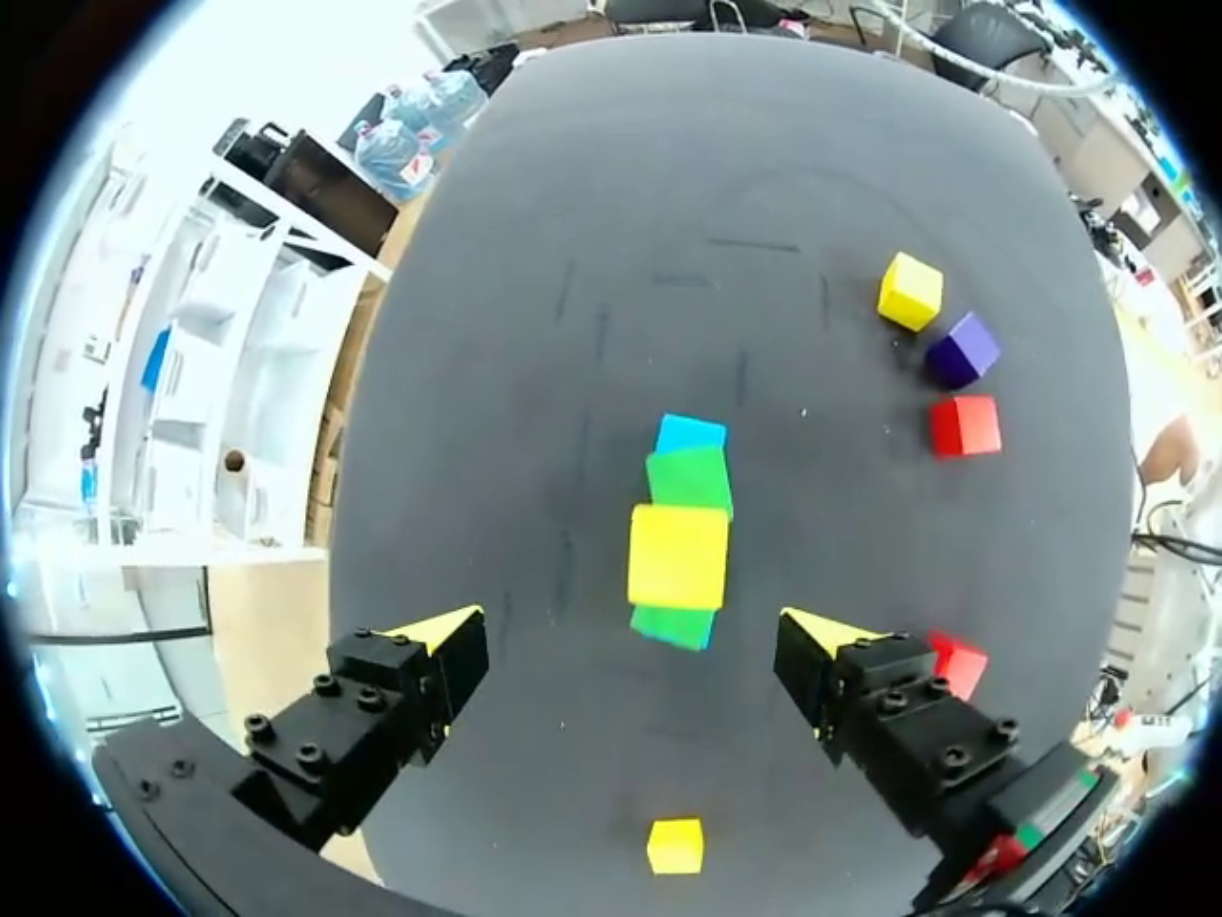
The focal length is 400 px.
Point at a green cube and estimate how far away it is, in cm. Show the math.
Position in the image: (690, 476)
Edge pixels: (650, 482), (728, 482)
Size in pixels = 728 - 650 = 78 px
Physical size ≈ 3.0 cm
Distance from the camera = focal length * physical size / size in pixels = 400 * 3.0 / 78 = 15.4 cm
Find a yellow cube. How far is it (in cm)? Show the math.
Position in the image: (676, 543)
Edge pixels: (674, 606), (681, 507)
Size in pixels = sqrt((681 - 674)^2 + (606 - 507)^2) = 99 px
Physical size ≈ 3.2 cm
Distance from the camera = focal length * physical size / size in pixels = 400 * 3.2 / 99 = 12.9 cm
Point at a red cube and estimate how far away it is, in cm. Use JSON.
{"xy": [965, 421], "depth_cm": 15.2}
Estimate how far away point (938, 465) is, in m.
0.179
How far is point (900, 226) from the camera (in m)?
0.194
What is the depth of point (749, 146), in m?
0.224
